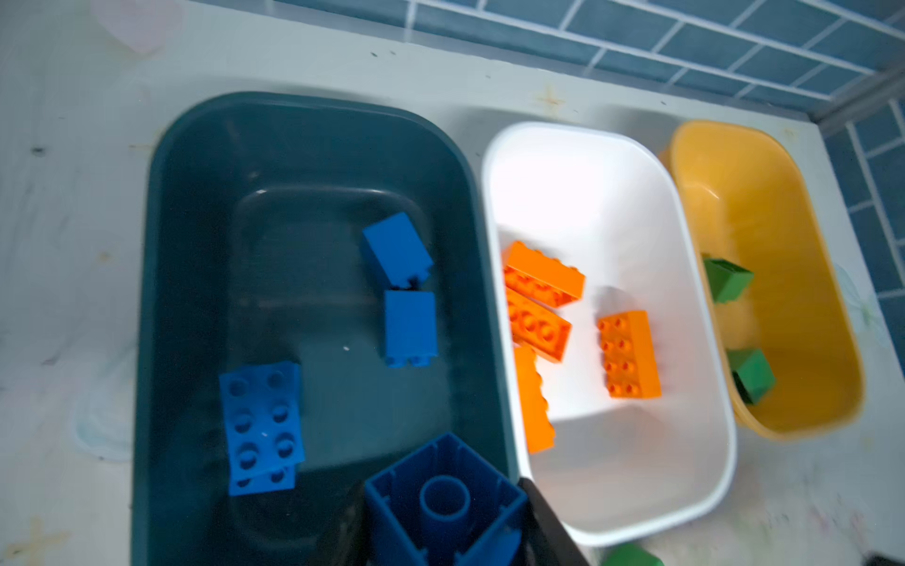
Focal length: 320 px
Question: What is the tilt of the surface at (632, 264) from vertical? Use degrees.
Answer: 6

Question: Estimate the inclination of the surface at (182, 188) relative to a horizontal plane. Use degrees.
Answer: 83

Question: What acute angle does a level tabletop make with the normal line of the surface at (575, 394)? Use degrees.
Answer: 89

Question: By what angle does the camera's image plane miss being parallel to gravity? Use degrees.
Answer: 66

